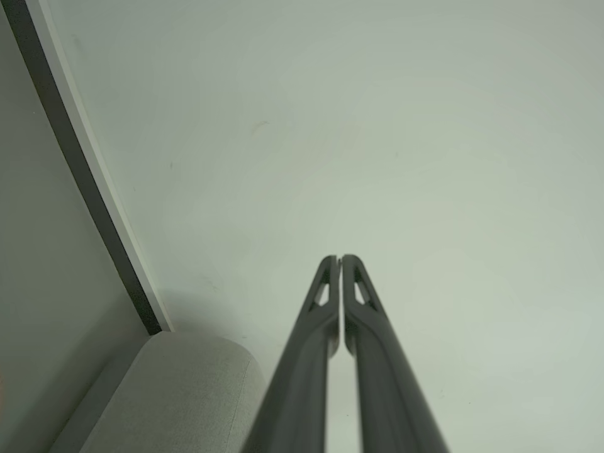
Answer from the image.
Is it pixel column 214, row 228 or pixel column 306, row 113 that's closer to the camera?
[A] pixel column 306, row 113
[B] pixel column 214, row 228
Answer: A
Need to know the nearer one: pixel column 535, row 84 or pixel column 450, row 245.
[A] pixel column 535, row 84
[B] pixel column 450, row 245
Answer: A
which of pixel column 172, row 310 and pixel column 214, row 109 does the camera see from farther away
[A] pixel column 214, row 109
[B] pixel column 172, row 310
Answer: B
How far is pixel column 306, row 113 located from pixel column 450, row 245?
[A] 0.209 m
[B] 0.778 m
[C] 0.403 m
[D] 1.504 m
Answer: C
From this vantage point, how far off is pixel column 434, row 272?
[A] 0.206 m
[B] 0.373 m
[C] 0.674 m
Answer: C
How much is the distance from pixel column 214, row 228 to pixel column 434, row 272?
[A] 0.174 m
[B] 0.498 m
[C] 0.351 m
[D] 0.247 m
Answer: B
